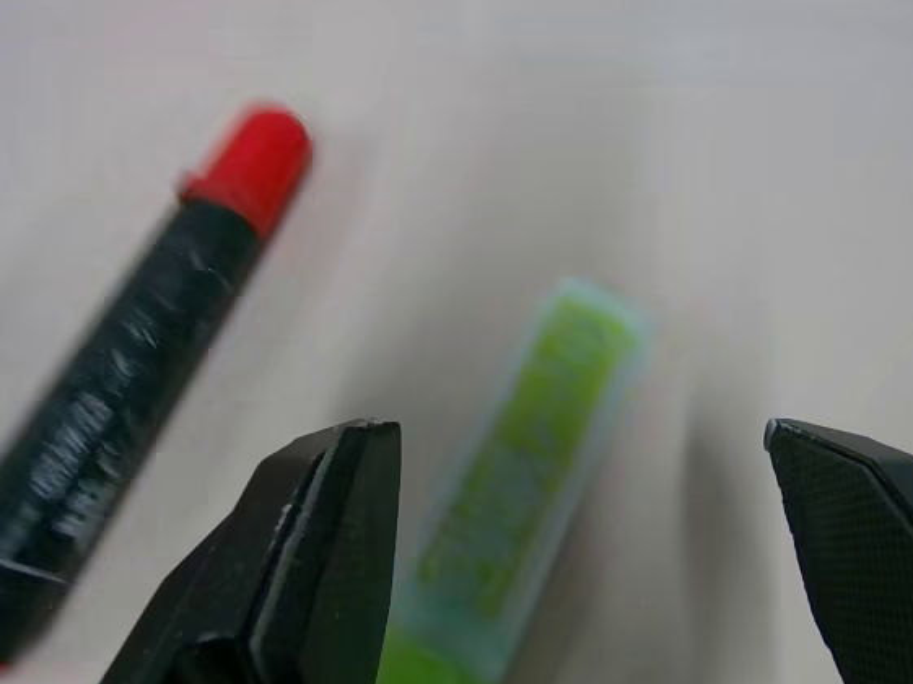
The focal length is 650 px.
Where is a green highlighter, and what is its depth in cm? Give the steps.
Location: (467, 593)
Endpoints: (433, 506), (553, 557)
Apparent size = √((553 - 433)² + (557 - 506)²) = 130 px
Real size ≈ 2.3 cm
Distance from the camera = focal length · real size / apparent size = 650 · 2.3 / 130 = 11.5 cm
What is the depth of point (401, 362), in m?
0.131
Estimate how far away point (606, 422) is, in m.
0.126
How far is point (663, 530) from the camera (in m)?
0.118
